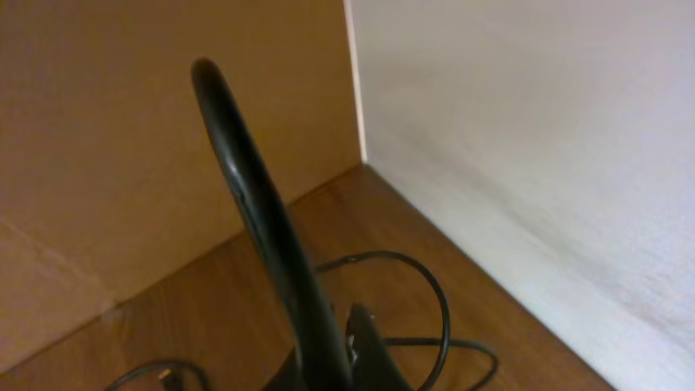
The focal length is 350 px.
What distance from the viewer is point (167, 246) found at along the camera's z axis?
1.566 feet

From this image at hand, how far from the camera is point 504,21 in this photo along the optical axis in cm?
26.8

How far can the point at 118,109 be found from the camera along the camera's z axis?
34.3 cm

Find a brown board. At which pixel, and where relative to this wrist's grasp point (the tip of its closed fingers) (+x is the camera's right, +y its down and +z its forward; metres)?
(131, 142), offset (-0.227, -0.090, 0.274)

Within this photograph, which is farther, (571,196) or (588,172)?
(571,196)

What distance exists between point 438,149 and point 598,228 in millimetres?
185

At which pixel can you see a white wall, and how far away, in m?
(521, 163), 0.320 m

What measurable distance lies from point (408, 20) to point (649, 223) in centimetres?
27.0

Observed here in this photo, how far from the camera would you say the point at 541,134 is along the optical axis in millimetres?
289

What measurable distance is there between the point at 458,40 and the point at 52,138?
1.251 feet

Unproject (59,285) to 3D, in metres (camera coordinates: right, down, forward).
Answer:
(-0.343, 0.105, 0.414)

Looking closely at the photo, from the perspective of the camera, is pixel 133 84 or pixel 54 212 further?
pixel 54 212

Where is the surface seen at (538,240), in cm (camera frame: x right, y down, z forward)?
(19.0, 4.4, 35.2)

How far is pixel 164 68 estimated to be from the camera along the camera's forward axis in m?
0.347

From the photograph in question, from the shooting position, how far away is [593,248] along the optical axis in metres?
0.300

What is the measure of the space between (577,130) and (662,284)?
0.437 feet

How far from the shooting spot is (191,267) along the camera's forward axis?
1.684 feet

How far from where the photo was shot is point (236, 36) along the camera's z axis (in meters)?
0.373
